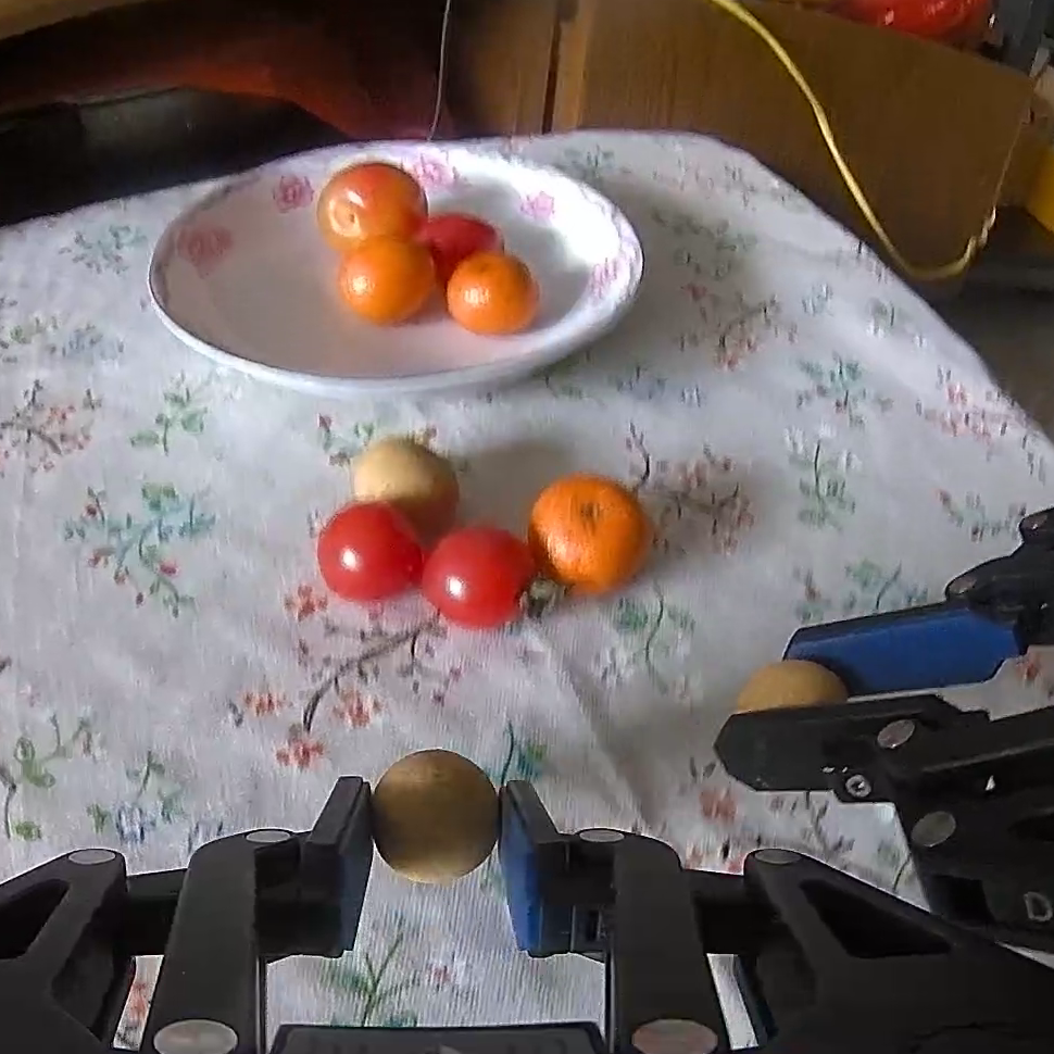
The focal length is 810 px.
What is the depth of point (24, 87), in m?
0.360
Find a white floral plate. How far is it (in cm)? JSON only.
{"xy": [239, 274], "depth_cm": 29.1}
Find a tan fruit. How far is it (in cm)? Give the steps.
Location: (433, 823)
Edge pixels: (435, 750), (435, 882)
Size in the image = 882 − 750 = 132 px
Actual size ≈ 2.4 cm
Depth = focal length × actual size / size in the image = 810 × 2.4 / 132 = 14.7 cm
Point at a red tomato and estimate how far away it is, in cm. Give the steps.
Location: (481, 568)
Edge pixels: (457, 623), (497, 528)
Size in the image = √((497 − 457)² + (623 − 528)²) = 103 px
Actual size ≈ 2.6 cm
Depth = focal length × actual size / size in the image = 810 × 2.6 / 103 = 20.4 cm
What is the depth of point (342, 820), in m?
0.120
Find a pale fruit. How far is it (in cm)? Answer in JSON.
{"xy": [789, 681], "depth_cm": 16.3}
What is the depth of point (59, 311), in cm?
30.3
